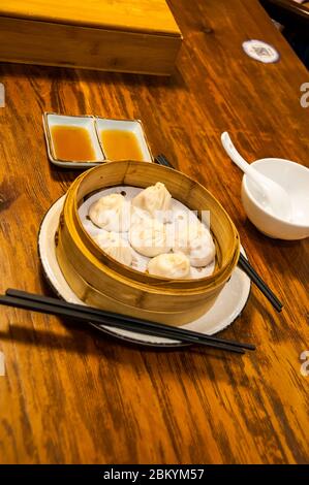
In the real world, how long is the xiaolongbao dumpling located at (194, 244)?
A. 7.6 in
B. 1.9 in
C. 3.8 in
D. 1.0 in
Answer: B
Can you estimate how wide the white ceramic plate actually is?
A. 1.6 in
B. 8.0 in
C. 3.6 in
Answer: B
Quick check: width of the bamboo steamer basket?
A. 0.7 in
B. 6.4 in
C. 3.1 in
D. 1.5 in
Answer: B
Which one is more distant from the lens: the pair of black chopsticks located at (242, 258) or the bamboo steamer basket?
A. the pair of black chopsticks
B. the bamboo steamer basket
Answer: A
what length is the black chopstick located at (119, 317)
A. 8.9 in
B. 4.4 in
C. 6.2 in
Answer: A
